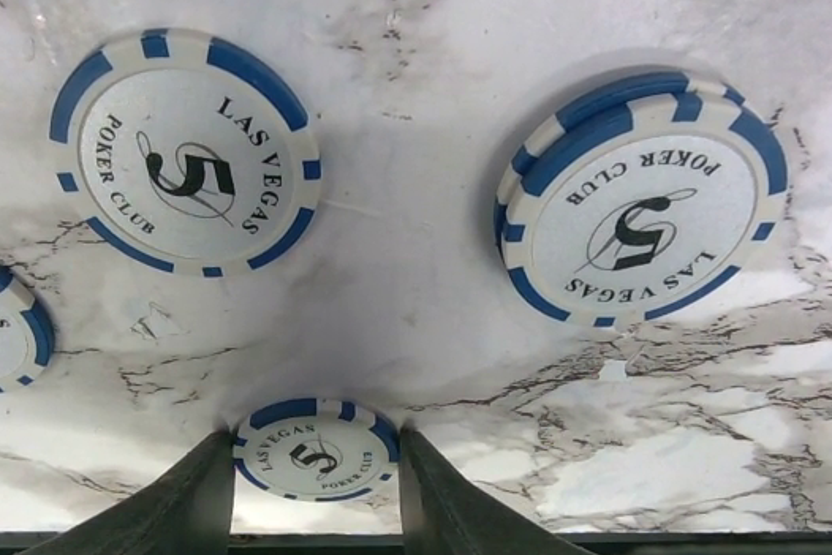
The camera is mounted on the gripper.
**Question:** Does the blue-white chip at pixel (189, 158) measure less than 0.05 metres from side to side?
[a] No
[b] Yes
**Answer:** [b] Yes

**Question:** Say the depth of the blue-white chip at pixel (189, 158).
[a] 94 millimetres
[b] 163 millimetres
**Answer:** [a] 94 millimetres

